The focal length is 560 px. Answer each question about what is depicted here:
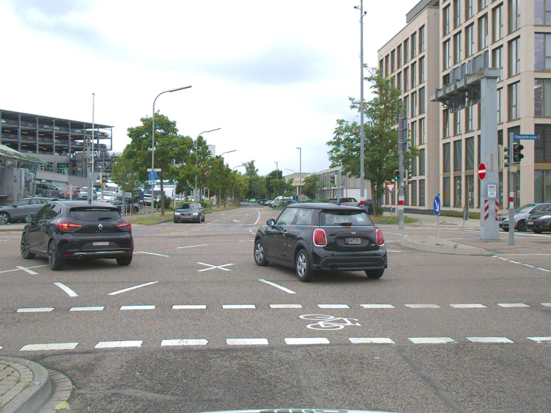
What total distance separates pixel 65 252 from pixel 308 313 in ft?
19.1

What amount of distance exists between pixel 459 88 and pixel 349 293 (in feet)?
50.4

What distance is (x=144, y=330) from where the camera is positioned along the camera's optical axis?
21.5ft

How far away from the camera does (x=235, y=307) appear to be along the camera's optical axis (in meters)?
7.84

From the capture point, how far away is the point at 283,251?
37.6 ft

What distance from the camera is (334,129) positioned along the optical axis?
4530 cm

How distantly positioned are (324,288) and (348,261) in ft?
2.32

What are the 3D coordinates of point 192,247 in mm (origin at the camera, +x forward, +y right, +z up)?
(16770, -2508, -1197)

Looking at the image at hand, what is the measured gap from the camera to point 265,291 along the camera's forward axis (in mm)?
9169

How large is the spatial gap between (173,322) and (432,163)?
203 ft

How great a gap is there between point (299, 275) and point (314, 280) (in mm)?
1113

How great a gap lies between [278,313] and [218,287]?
2.22 m

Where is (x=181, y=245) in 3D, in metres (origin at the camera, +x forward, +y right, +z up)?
(17.21, -2.92, -1.17)

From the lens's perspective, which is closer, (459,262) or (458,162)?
(459,262)

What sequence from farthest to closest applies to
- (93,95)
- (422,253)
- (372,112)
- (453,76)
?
(372,112)
(93,95)
(453,76)
(422,253)

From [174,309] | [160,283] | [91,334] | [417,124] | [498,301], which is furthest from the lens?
[417,124]

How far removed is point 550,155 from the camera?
1780 inches

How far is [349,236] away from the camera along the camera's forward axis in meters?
10.0

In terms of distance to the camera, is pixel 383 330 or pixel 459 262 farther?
pixel 459 262

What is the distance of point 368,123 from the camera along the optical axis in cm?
4630

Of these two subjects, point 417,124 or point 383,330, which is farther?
point 417,124

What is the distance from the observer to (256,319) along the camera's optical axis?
7104 millimetres

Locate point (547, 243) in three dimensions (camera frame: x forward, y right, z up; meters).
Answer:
(18.38, 8.96, -1.15)
